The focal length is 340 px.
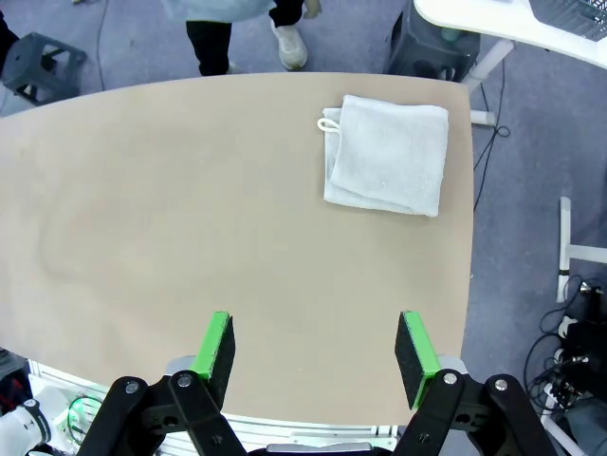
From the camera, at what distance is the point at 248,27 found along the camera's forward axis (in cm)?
144.2

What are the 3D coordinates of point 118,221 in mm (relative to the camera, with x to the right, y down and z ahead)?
(-343, -26, 568)

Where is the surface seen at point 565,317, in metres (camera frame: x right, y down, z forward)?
(1.266, 0.397, 1.291)

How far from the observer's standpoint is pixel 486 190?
4.478 feet

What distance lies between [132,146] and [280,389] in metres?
0.506

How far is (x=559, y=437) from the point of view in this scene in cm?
114.3

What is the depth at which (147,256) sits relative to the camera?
1.850 ft

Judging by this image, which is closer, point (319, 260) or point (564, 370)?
point (319, 260)

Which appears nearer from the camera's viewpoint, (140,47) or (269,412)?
(269,412)

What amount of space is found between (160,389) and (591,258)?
1585 millimetres

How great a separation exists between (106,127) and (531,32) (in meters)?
0.872

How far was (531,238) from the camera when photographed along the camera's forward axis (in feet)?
4.420

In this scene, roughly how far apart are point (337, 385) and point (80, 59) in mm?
2110

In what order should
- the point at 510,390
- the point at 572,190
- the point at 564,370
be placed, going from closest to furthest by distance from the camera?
the point at 510,390 < the point at 564,370 < the point at 572,190

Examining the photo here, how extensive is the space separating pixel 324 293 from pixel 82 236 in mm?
476

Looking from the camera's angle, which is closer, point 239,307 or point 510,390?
point 510,390

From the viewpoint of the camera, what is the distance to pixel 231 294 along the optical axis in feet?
1.810

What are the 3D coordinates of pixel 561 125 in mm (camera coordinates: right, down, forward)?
(1280, -548, 1314)

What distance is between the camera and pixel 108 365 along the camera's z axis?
1.899ft

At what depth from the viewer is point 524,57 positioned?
1320 mm

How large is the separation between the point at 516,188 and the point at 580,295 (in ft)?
2.231

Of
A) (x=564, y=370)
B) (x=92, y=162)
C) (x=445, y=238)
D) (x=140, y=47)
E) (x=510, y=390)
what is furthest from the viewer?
(x=140, y=47)

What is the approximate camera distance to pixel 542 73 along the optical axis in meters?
1.313
